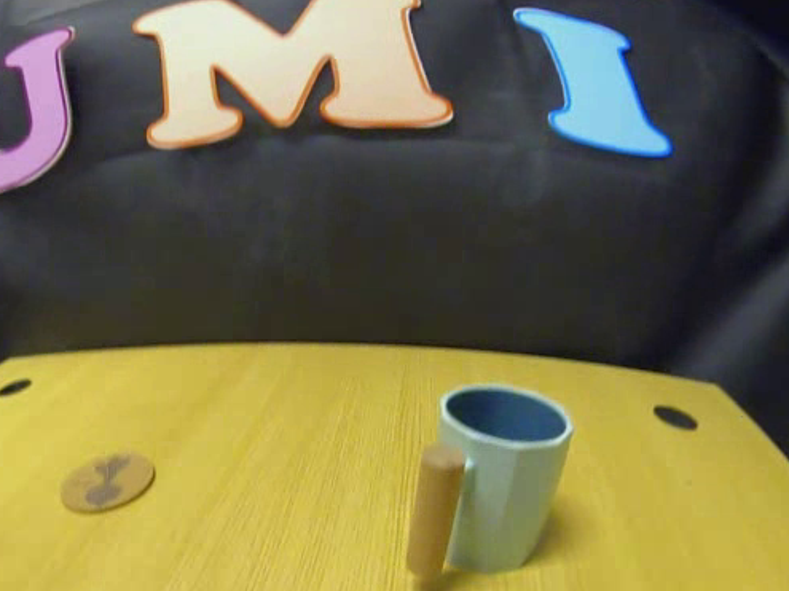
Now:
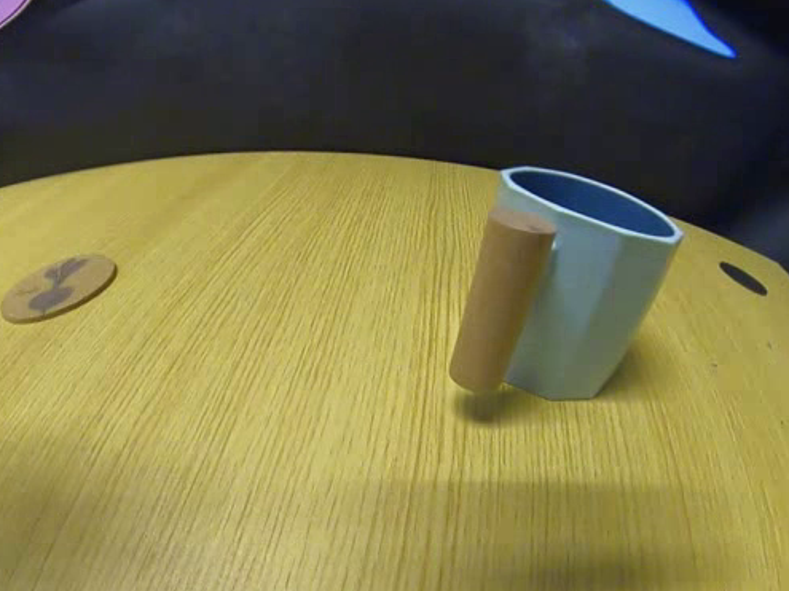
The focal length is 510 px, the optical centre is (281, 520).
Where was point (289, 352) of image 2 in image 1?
[292, 551]
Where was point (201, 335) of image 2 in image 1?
[227, 535]
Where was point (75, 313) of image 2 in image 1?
[126, 510]
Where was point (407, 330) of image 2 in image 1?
[379, 528]
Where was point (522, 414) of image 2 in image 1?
[462, 587]
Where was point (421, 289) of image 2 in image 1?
[391, 491]
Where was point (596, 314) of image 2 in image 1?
[510, 510]
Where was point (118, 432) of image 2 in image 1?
out of view
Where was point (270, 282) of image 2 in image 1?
[276, 490]
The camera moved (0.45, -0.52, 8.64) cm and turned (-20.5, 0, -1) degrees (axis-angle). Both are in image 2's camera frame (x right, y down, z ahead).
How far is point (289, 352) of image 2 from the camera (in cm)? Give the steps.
Match in image 1: (292, 551)
Lens distortion: too large to triangulate
Estimated depth ≈ 22.3 cm
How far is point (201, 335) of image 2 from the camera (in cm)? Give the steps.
Match in image 1: (227, 535)
Lens distortion: too large to triangulate
Estimated depth ≈ 23.4 cm
